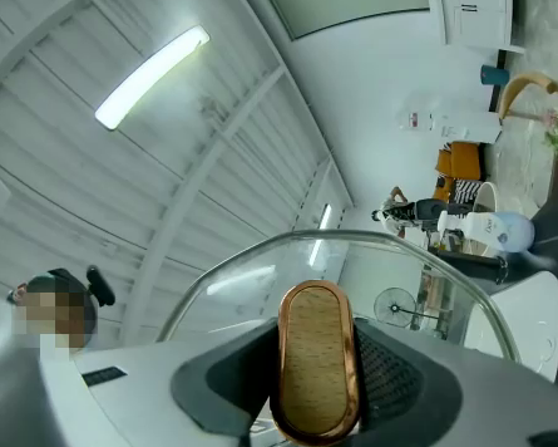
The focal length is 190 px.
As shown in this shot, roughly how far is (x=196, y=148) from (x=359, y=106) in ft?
7.58

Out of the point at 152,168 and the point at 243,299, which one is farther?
the point at 243,299

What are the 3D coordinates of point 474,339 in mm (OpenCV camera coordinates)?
(487, 309, 274)

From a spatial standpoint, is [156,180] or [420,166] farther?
[420,166]

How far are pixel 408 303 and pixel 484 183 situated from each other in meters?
2.62

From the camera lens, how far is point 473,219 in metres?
0.20

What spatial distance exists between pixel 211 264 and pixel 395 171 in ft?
11.40

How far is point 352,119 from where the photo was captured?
2.67 m

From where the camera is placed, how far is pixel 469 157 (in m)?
1.70

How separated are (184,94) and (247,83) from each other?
2.852 ft

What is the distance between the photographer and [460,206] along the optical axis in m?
1.86

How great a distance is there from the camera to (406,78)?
65.17 inches

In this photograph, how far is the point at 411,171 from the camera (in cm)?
287.1

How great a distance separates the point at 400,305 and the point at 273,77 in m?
4.12

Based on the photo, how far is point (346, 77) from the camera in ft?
6.91

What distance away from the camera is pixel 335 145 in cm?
334.8

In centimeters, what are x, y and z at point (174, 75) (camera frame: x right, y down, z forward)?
(-105.5, -138.0, 149.4)

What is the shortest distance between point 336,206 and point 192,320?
3.78 metres

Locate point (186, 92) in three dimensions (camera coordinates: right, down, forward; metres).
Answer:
(-0.963, -1.269, 1.626)

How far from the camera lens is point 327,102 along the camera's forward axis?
262.2cm

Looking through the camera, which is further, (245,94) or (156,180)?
(245,94)

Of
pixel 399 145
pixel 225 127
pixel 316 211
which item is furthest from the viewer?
pixel 316 211

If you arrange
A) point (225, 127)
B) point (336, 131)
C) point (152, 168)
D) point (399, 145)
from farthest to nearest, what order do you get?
point (336, 131), point (399, 145), point (225, 127), point (152, 168)
